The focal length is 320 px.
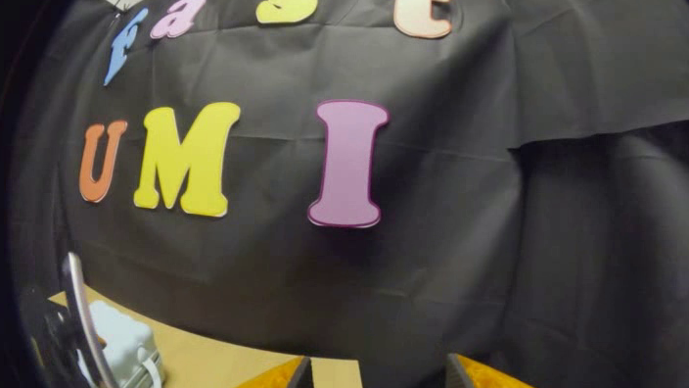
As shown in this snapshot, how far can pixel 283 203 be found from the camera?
0.73 m

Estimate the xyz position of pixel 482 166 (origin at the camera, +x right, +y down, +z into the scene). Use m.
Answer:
(0.332, -0.088, 0.738)

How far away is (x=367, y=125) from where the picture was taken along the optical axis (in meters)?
0.72

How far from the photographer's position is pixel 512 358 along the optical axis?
24.17 inches

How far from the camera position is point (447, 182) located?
0.73 meters

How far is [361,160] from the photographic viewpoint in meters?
0.72

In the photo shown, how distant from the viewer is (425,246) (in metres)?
0.72

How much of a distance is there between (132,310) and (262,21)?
3.117ft

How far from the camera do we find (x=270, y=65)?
75.3 centimetres

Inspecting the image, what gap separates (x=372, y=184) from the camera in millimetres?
726

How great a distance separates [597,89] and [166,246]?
3.531 feet

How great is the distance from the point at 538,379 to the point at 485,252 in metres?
0.38

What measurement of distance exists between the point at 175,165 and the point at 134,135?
165 millimetres

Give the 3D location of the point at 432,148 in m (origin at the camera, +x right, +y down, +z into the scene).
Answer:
(0.203, -0.127, 0.736)
